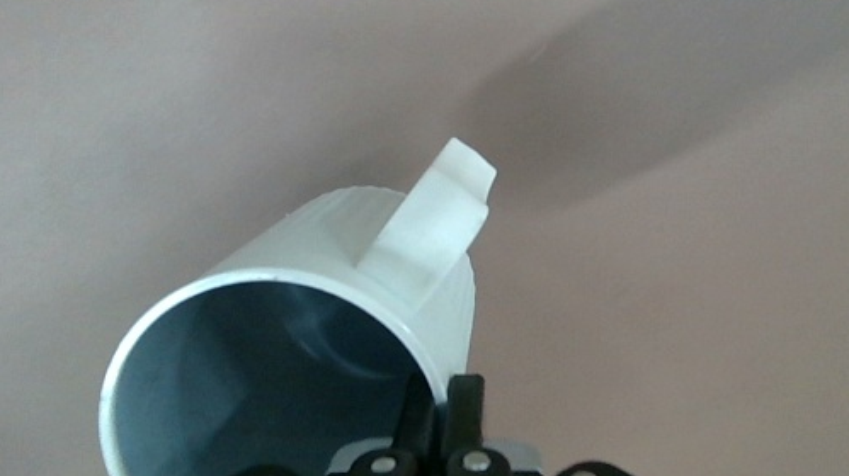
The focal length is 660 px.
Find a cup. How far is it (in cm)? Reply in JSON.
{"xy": [279, 361], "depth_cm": 21.5}
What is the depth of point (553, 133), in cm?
32.6
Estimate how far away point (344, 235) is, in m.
0.168
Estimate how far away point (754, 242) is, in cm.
34.2
